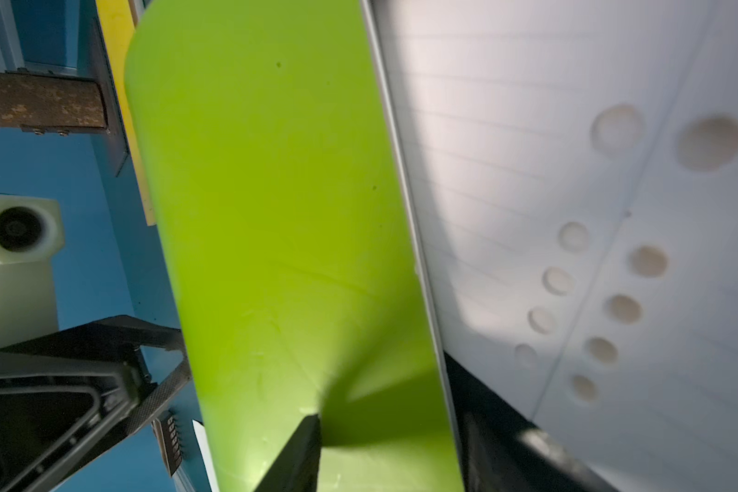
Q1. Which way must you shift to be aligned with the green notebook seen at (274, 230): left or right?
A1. left

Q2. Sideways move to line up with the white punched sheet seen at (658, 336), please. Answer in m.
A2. 0.051 to the right

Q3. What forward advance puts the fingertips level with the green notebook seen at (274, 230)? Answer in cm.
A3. 3.1

